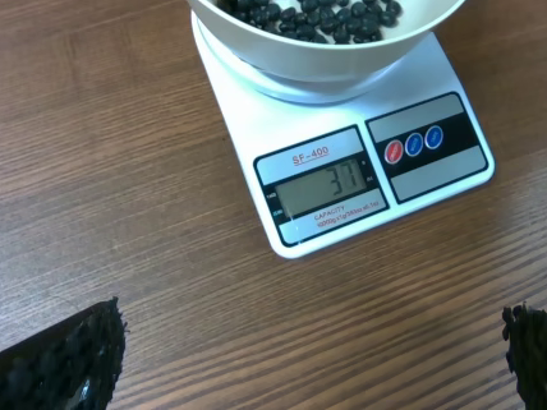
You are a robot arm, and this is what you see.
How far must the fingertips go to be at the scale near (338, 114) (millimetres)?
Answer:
It's 177 mm.
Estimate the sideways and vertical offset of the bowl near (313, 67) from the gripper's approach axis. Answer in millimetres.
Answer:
Move 5 mm left and 35 mm up.
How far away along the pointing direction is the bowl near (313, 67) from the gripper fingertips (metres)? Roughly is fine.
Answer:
The bowl near (313, 67) is 0.13 m ahead.
